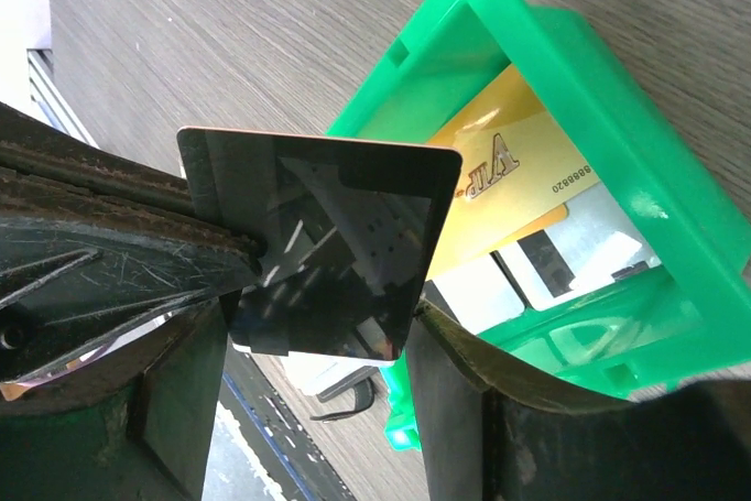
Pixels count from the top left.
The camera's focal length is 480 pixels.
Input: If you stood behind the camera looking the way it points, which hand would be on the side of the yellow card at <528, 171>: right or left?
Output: Right
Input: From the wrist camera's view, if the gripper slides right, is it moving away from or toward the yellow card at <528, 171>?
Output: Toward
